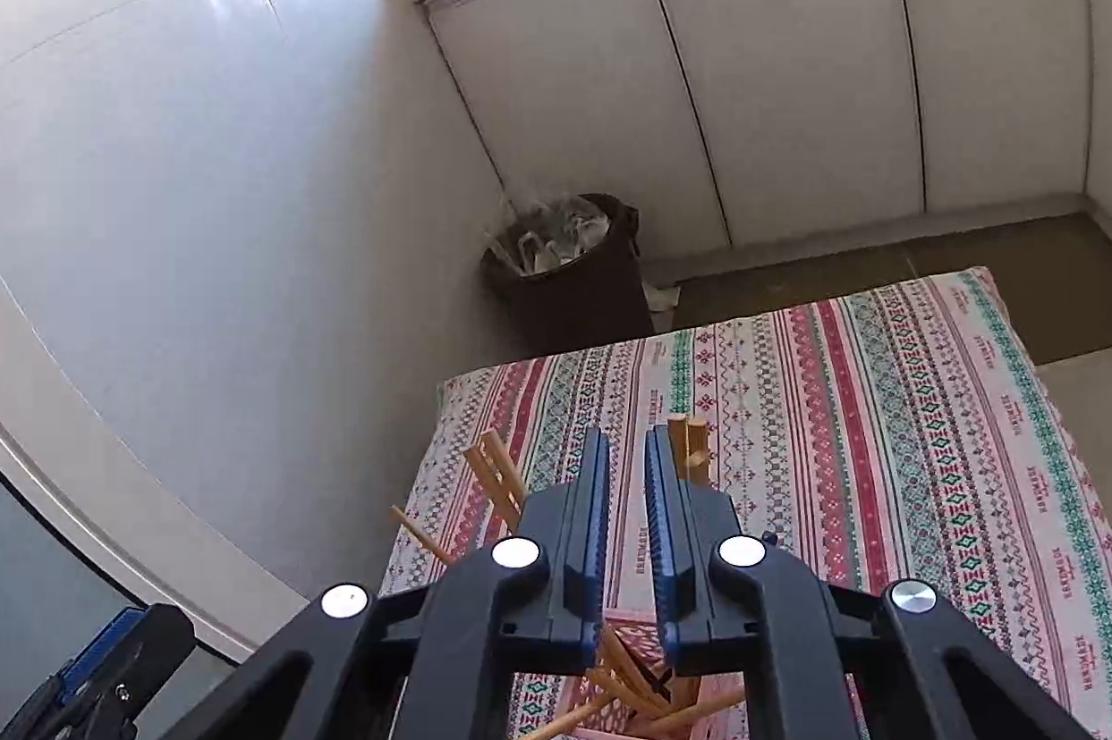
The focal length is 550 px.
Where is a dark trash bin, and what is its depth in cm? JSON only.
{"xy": [581, 304], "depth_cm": 86.6}
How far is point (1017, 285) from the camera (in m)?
0.844
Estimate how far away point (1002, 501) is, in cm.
31.6
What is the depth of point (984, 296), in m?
0.460
